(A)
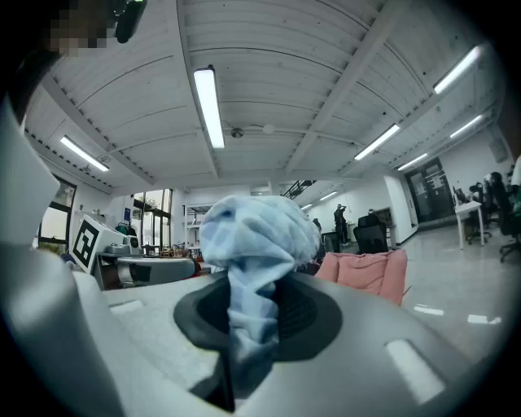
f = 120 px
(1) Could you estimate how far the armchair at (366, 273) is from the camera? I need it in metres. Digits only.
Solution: 0.62
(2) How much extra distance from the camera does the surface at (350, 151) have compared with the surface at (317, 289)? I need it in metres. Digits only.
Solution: 2.75
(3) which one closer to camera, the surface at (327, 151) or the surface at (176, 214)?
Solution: surface at (327, 151)
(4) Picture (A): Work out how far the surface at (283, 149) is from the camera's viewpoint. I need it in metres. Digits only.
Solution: 2.72
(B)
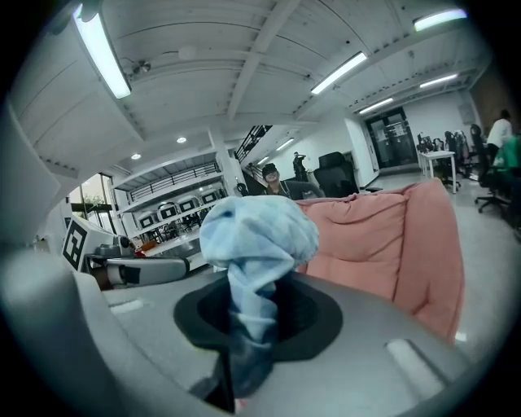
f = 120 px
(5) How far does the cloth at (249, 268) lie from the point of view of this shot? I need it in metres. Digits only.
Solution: 0.07
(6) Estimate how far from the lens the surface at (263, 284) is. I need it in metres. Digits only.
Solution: 0.07
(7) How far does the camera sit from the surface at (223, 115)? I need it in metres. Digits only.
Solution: 2.43
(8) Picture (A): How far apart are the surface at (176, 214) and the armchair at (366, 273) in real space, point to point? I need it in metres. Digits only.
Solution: 5.83
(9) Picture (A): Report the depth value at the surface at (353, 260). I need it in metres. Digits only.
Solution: 0.76
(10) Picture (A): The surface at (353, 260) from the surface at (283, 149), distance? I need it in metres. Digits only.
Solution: 2.66
